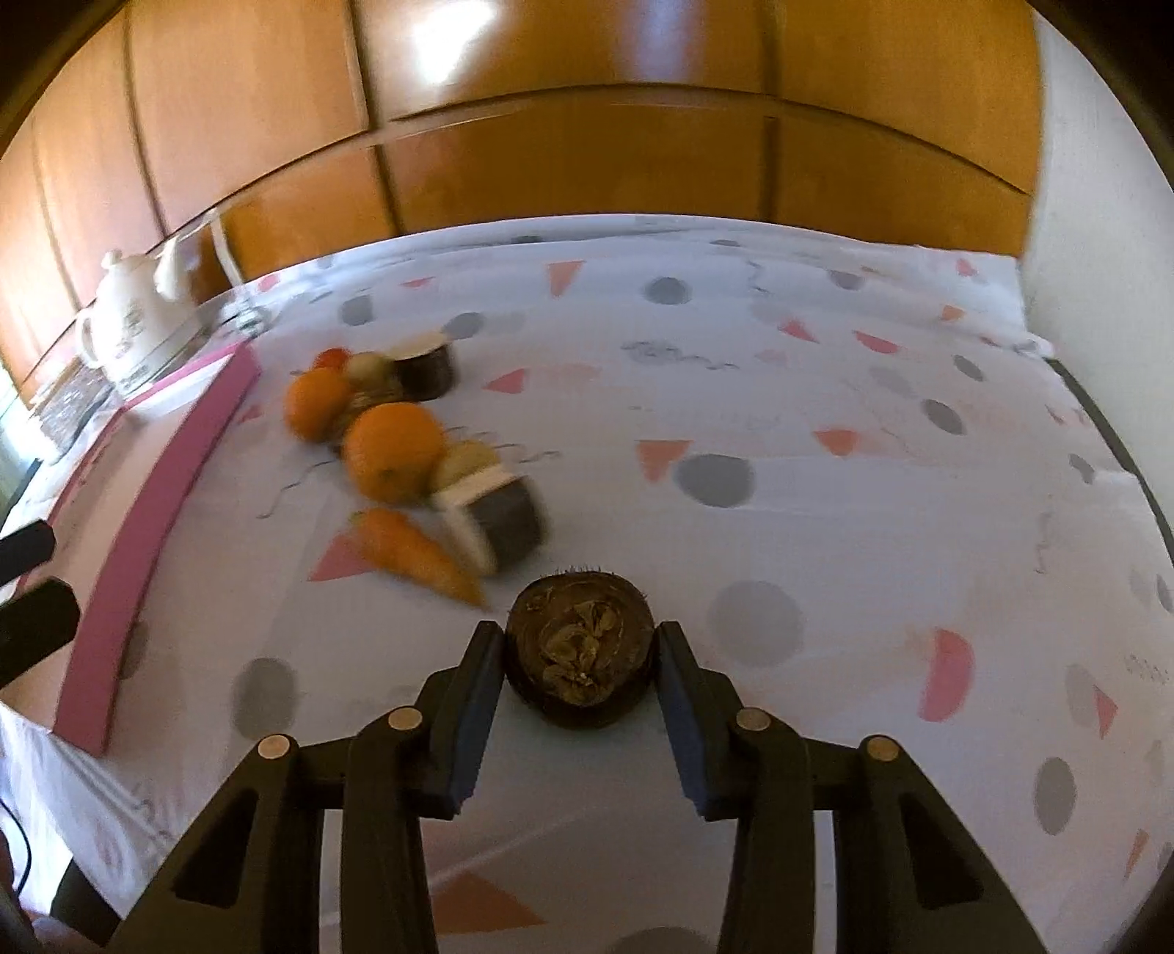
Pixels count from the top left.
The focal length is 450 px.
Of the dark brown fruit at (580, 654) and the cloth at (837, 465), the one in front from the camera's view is the dark brown fruit.
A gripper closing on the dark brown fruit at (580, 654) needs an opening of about 35 millimeters.
